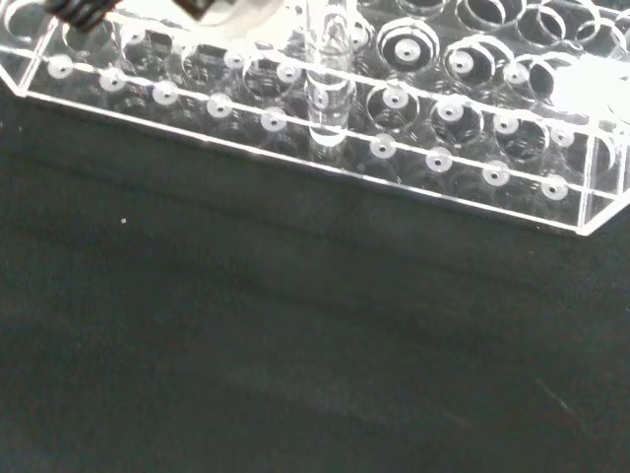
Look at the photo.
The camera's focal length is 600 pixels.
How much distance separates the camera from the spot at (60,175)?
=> 9.9in
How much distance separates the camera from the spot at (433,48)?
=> 9.1in
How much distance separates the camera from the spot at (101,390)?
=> 8.8in
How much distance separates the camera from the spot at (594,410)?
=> 8.8in
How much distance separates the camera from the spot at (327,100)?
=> 9.0in
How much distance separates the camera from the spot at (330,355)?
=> 9.0in
